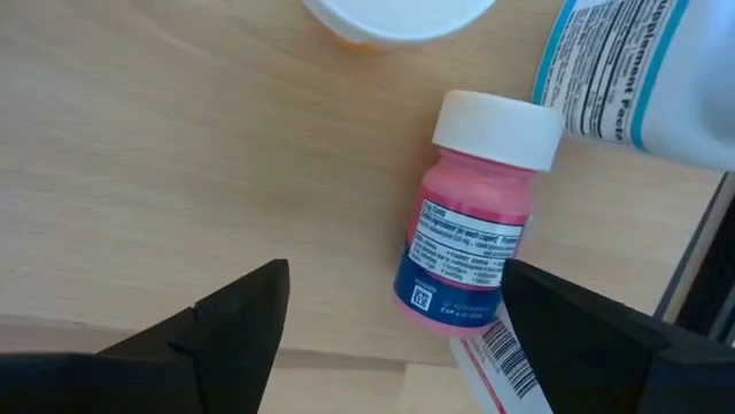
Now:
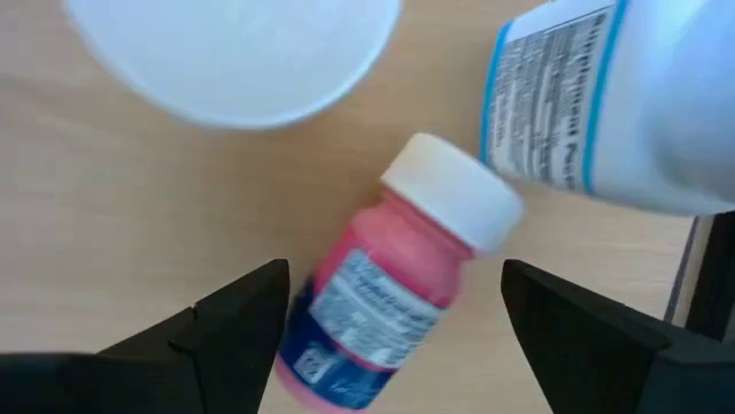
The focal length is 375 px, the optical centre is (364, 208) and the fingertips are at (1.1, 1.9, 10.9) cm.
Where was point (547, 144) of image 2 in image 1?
[601, 101]
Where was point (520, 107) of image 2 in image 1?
[580, 69]
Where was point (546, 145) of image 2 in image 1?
[600, 102]
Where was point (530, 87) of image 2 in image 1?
[591, 51]
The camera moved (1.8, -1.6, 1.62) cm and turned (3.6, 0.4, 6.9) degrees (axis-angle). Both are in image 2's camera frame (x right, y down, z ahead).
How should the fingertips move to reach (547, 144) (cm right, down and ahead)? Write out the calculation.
Same point in image 1: (601, 101)
Lens distortion: small
Corrected for the turn = (601, 101) rotated by (-3.6, -0.4, -6.9) degrees = (580, 100)
Shift in y = 100 - 144 = -44 px
Pixels from centre = 100 - 208 = -108 px
Depth = (focal length * move down - pixels from centre * move ahead) / shift = (375 * (-1.6) - (-108) * 1.62) / (-44) = (-600 - (-174.96)) / (-44) = -425.04 / (-44) = 9.7 cm
Right of the camera = (x - centre x) * depth / focal length = (547 - 364) * 9.7 / 375 = 4.7 cm
Down from the camera = (y - centre y) * depth / focal length = (144 - 208) * 9.7 / 375 = -1.7 cm
Offset = (right, down, depth) - fingertips = (4.7, -1.7, 9.7) - (1.1, 1.9, 10.9) = (3.6, -3.6, -1.2) cm
Between the fingers? no
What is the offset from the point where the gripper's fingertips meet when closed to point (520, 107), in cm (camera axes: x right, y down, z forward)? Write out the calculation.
Same point in image 1: (580, 69)
Lens distortion: small
Corrected for the turn = (580, 69) rotated by (-3.6, -0.4, -6.9) degrees = (555, 72)
Shift in x = 555 - 520 = 35 px
Pixels from centre = 555 - 364 = 191 px
Depth = (focal length * move right - pixels from centre * move ahead) / shift = (375 * 1.8 - 191 * 1.62) / 35 = (675 - 309.42) / 35 = 365.58 / 35 = 10.4 cm
Right of the camera = (x - centre x) * depth / focal length = (520 - 364) * 10.4 / 375 = 4.3 cm
Down from the camera = (y - centre y) * depth / focal length = (107 - 208) * 10.4 / 375 = -2.8 cm
Offset = (right, down, depth) - fingertips = (4.3, -2.8, 10.4) - (1.1, 1.9, 10.9) = (3.2, -4.7, -0.5) cm
Between the fingers? no
